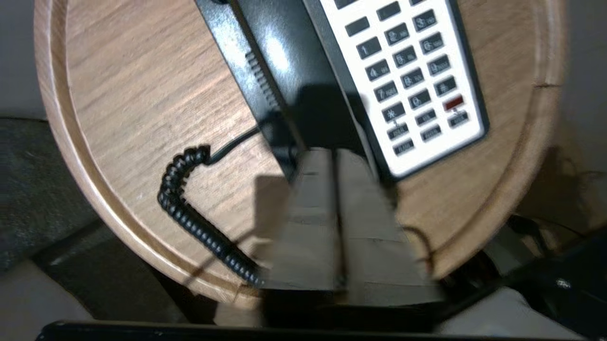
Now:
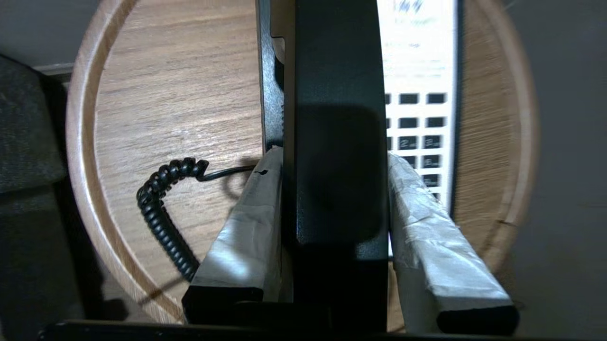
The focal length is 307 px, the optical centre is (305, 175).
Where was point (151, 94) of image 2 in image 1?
[122, 94]
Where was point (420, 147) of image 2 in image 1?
[412, 35]
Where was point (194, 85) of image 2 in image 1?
[158, 68]
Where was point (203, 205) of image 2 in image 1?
[217, 182]
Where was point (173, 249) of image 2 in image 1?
[204, 235]
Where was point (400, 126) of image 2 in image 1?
[381, 19]
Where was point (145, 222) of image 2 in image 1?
[172, 219]
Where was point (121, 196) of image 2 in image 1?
[140, 201]
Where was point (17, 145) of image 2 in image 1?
[61, 191]
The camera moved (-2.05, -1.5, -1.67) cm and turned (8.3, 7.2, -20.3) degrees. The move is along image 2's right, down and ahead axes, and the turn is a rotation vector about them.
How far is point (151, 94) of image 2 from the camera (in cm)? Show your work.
Same point in image 1: (122, 94)
Lens distortion: small
With the camera's turn undone = (122, 94) rotated by (-8.3, -7.2, 20.3) degrees = (110, 68)
Shift in x = 110 - 151 = -41 px
Pixels from centre = 110 - 305 = -195 px
Depth = (focal length * move right - pixels from centre * move ahead) / shift = (307 * (-2.05) - (-195) * (-1.67)) / (-41) = (-629.35 - 325.65) / (-41) = -955 / (-41) = 23.3 cm
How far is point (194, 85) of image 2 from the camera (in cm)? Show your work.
Same point in image 1: (158, 68)
Lens distortion: small
With the camera's turn undone = (158, 68) rotated by (-8.3, -7.2, 20.3) degrees = (158, 59)
Shift in x = 158 - 194 = -36 px
Pixels from centre = 158 - 305 = -147 px
Depth = (focal length * move right - pixels from centre * move ahead) / shift = (307 * (-2.05) - (-147) * (-1.67)) / (-36) = (-629.35 - 245.49) / (-36) = -874.84 / (-36) = 24.3 cm
